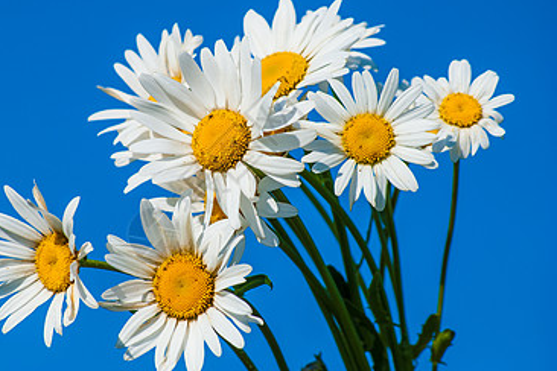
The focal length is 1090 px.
<question>How about the white daisy at (216, 131), does it exceed 1.4 inches across? Reply YES or NO.</question>
<answer>YES</answer>
<question>How far is the white daisy at (216, 131) located from the green stem at (396, 269)? In inches, please. A rough figure will do. Say it as you would aloud.</question>
<answer>Four inches</answer>
<question>0.3 inches of clearance, enough for the yellow disc floret at (183, 286)? Reply YES or NO.</question>
<answer>NO</answer>
